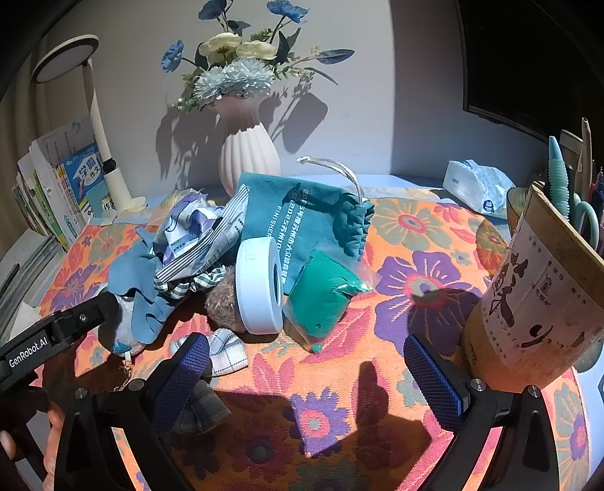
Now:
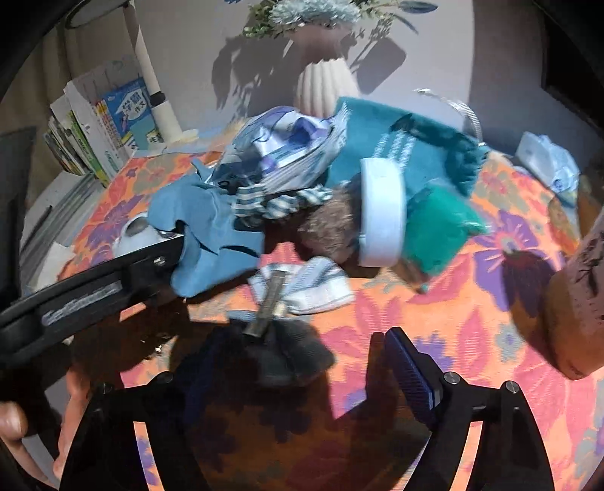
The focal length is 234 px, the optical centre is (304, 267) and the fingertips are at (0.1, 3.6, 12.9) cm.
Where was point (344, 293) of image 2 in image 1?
[240, 358]
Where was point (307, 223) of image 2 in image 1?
[206, 302]
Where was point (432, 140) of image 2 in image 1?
[318, 207]
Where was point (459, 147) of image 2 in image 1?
[344, 208]
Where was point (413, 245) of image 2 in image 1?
[297, 312]
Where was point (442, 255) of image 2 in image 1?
[322, 319]
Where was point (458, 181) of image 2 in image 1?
[345, 242]
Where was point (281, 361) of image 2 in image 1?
[190, 415]
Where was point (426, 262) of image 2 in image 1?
[308, 327]
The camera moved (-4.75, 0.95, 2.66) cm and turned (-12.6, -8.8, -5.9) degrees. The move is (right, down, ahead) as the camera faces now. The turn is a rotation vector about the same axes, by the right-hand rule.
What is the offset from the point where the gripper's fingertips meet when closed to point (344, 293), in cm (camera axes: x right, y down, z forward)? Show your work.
Same point in image 1: (240, 358)
Lens distortion: too large to triangulate
Estimated depth ~ 13.3 cm
Right of the camera = (x - centre x) * depth / focal length = (344 - 304) * 13.3 / 234 = 2.3 cm
Down from the camera = (y - centre y) * depth / focal length = (293 - 267) * 13.3 / 234 = 1.5 cm
From the fingertips = (right, down, depth) - fingertips = (2.3, 1.5, 13.3) - (0.1, 3.6, 12.9) = (2.2, -2.1, 0.4) cm
Between the fingers? no
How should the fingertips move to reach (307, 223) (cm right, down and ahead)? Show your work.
Same point in image 1: (206, 302)
Lens distortion: too large to triangulate
Estimated depth ~ 13.7 cm
Right of the camera = (x - centre x) * depth / focal length = (307 - 304) * 13.7 / 234 = 0.2 cm
Down from the camera = (y - centre y) * depth / focal length = (223 - 267) * 13.7 / 234 = -2.6 cm
From the fingertips = (right, down, depth) - fingertips = (0.2, -2.6, 13.7) - (0.1, 3.6, 12.9) = (0.1, -6.2, 0.8) cm
Between the fingers? no
